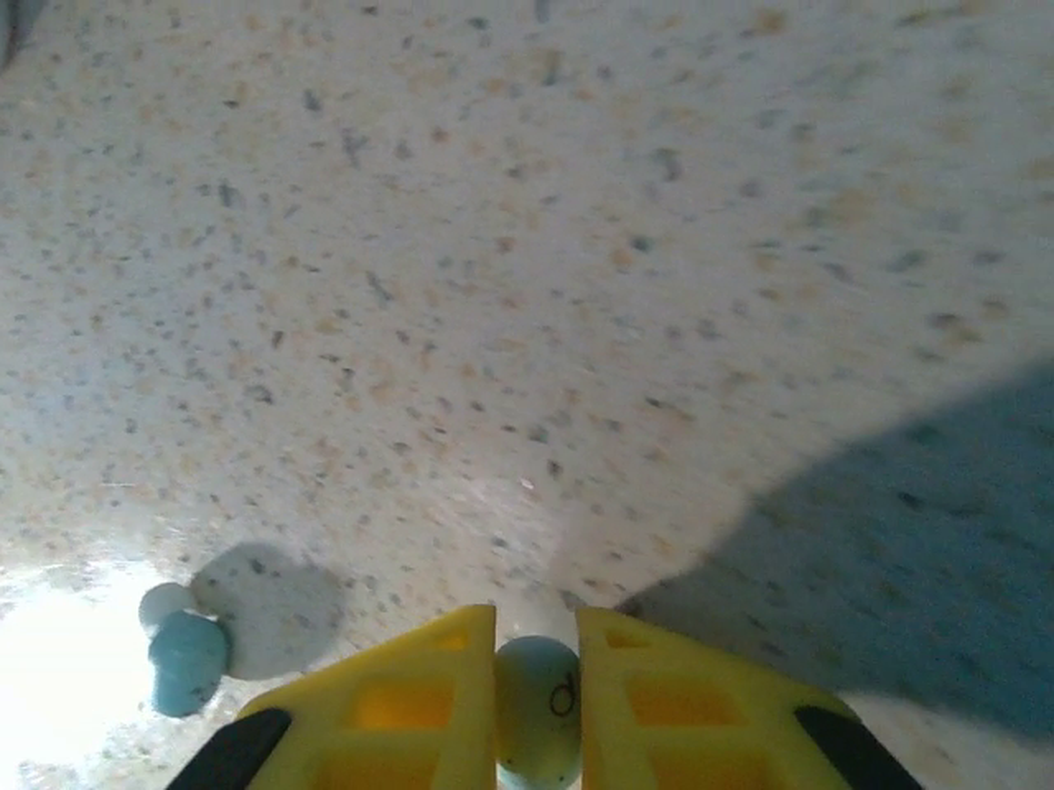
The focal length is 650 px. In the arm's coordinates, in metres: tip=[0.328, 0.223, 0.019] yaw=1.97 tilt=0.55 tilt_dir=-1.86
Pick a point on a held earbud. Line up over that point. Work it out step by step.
Held earbud: at (537, 716)
Where the gripper would land: (539, 640)
Offset right in the picture ≈ 0.002 m
Offset up in the picture ≈ -0.007 m
Picture right, in the arm's axes = (cos(yaw), sin(yaw)) = (cos(1.97), sin(1.97)) = (-0.389, 0.921)
Picture up, in the arm's axes = (-sin(yaw), cos(yaw)) = (-0.921, -0.389)
Move = offset right × picture right + offset up × picture up = 0.002 × (-0.389, 0.921) + (-0.007) × (-0.921, -0.389) = (0.006, 0.005) m
Target = tip + move = (0.328, 0.223) + (0.006, 0.005) = (0.334, 0.228) m
Length of the move = √(0.006² + 0.005²) = 0.008 m
Lined up already (within 0.02 m)? 0.008 < 0.02, so yes
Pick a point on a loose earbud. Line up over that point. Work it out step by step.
Loose earbud: at (185, 655)
Where the gripper would land: (539, 640)
Offset right in the picture ≈ -0.082 m
Offset up in the picture ≈ -0.022 m
Picture right, in the arm's axes = (cos(yaw), sin(yaw)) = (cos(1.97), sin(1.97)) = (-0.389, 0.921)
Picture up, in the arm's axes = (-sin(yaw), cos(yaw)) = (-0.921, -0.389)
Move = offset right × picture right + offset up × picture up = -0.082 × (-0.389, 0.921) + (-0.022) × (-0.921, -0.389) = (0.052, -0.067) m
Target = tip + move = (0.328, 0.223) + (0.052, -0.067) = (0.380, 0.156) m
Length of the move = √(0.052² + (-0.067)²) = 0.085 m
Lined up already (within 0.02 m)? 0.085 ≥ 0.02, so no
